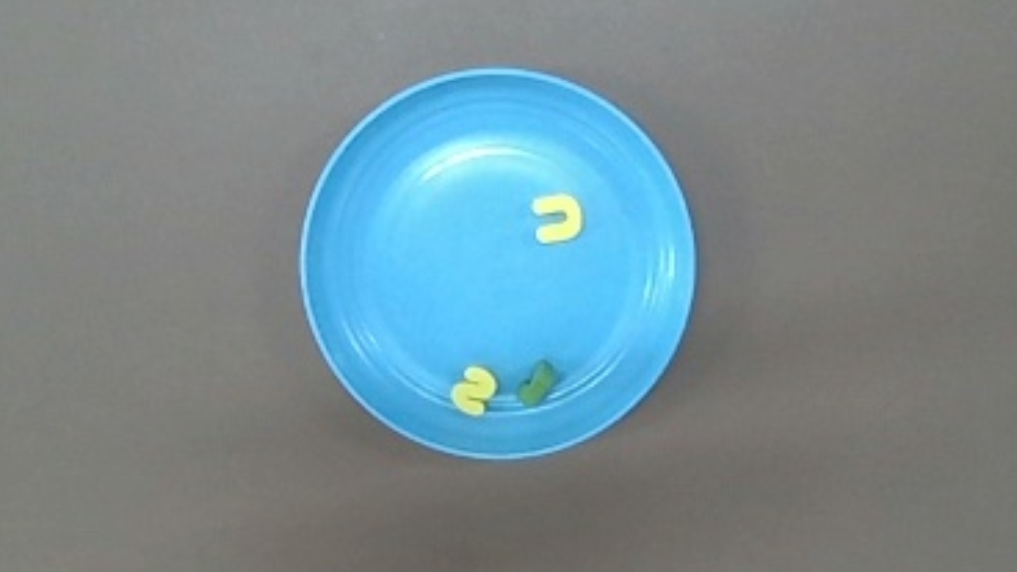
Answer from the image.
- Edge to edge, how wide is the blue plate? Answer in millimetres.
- About 197mm
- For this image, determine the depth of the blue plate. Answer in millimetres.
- About 558mm
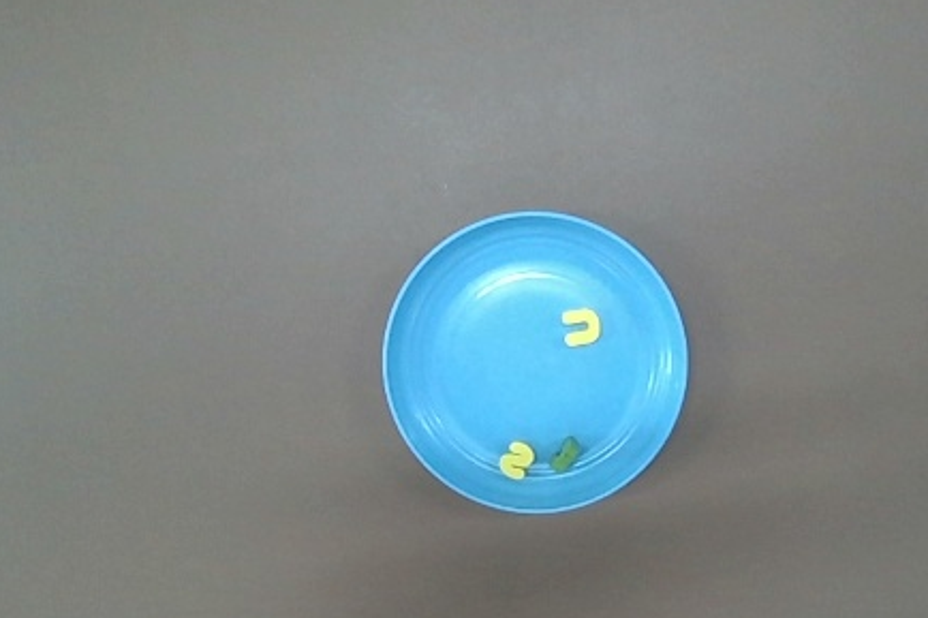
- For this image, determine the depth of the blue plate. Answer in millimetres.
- About 554mm
